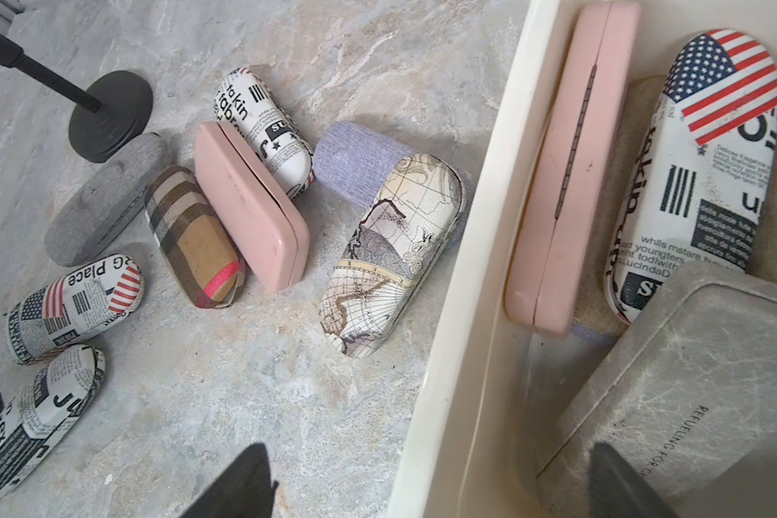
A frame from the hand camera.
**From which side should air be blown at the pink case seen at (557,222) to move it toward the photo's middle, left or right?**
right

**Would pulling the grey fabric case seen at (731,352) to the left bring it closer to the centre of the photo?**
yes

